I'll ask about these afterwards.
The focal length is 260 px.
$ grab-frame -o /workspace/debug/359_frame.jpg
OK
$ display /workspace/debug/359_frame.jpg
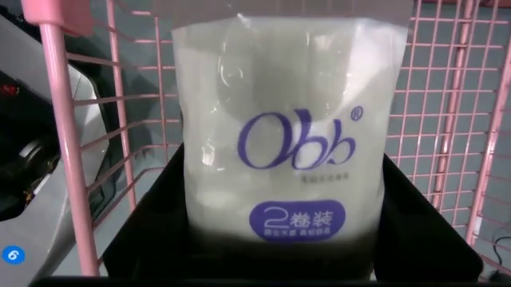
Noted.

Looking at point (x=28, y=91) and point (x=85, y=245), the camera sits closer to point (x=85, y=245).
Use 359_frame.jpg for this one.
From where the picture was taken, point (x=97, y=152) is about 61.2 centimeters away.
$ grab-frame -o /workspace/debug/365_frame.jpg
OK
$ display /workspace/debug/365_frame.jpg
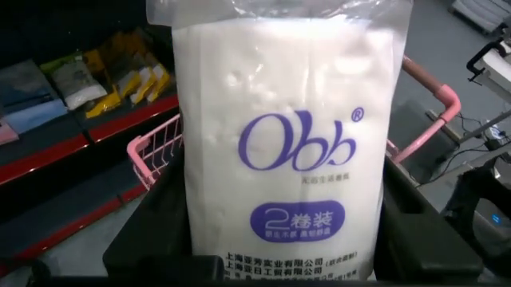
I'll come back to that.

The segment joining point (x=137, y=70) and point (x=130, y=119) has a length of 14.4 centimeters.
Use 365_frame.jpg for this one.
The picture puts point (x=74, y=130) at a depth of 70.8 centimeters.
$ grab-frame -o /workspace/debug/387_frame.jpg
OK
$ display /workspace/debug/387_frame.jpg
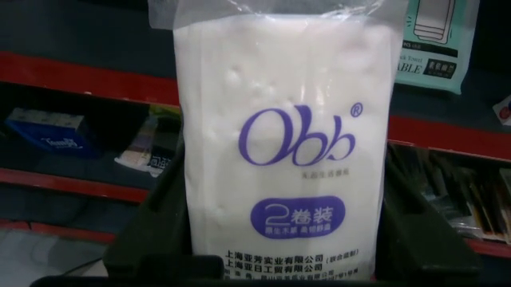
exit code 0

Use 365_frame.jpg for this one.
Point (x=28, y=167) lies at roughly 65.4 centimeters from the camera.
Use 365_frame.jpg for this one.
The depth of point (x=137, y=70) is 77.7 centimeters.
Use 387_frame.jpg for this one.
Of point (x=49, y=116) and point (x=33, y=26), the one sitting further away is point (x=49, y=116).
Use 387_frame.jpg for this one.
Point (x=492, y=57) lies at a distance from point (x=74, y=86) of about 66.0 centimeters.
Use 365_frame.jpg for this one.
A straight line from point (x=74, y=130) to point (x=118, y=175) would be 40.9 centimeters long.
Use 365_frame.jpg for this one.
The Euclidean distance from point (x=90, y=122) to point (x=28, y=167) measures 17.4 centimeters.
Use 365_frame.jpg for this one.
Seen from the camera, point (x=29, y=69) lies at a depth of 71.4 centimeters.
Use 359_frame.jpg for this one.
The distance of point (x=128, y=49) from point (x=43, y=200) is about 44.1 centimeters.
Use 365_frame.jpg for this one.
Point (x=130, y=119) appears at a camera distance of 77.9 centimeters.
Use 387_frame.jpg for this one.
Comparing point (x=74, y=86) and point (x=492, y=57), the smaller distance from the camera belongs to point (x=74, y=86).
